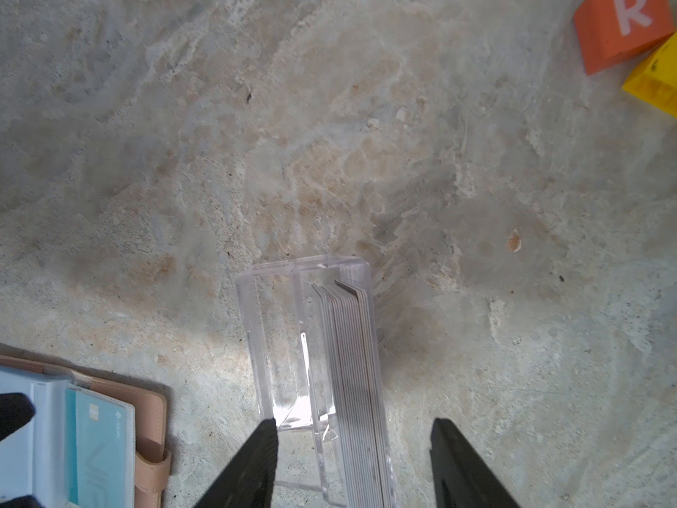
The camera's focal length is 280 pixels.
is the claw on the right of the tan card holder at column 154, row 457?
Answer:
yes
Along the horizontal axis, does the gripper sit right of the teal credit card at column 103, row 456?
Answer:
yes
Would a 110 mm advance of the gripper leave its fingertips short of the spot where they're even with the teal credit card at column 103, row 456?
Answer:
no
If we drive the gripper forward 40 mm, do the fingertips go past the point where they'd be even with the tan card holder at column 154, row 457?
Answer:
no
